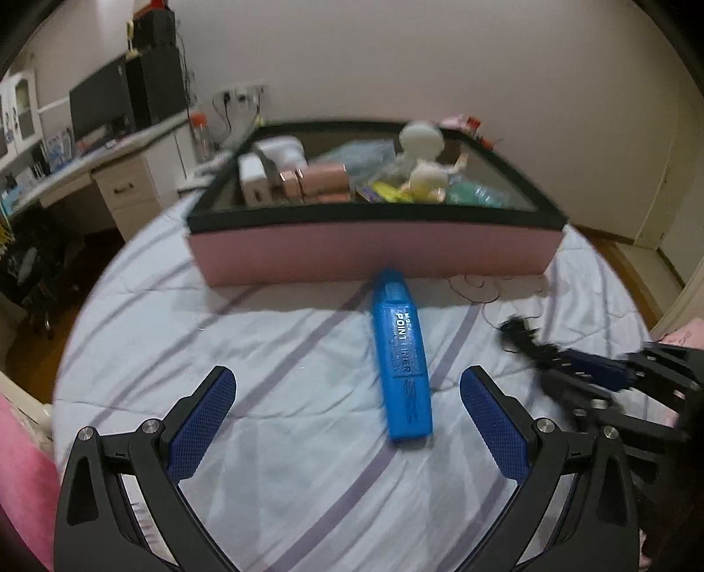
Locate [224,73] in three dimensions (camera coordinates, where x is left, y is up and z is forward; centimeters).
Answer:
(57.4, 102.2, 87.9)

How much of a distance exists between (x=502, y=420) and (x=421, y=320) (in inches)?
3.72

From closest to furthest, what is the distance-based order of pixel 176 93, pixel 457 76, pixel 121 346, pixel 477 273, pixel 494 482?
pixel 494 482 < pixel 121 346 < pixel 477 273 < pixel 176 93 < pixel 457 76

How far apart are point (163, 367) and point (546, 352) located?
23.1 centimetres

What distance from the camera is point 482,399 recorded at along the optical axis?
0.278 feet

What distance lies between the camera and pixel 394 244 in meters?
0.17

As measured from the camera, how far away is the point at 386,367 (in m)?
0.13

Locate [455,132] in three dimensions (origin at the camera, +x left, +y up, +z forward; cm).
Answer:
(-15.3, 21.8, 30.8)

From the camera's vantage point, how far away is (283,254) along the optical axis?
6.52 inches

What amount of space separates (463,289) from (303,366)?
119 mm

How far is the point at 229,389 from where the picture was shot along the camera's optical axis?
0.10 metres

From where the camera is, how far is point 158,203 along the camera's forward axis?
819mm

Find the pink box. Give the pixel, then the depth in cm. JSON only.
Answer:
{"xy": [374, 255], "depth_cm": 17.1}

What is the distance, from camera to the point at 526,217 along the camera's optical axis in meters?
0.15

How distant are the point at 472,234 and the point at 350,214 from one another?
0.267 feet

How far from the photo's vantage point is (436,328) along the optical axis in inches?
6.17

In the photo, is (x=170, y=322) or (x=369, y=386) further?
(x=170, y=322)

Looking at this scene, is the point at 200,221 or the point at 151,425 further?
the point at 200,221

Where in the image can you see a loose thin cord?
(480, 286)
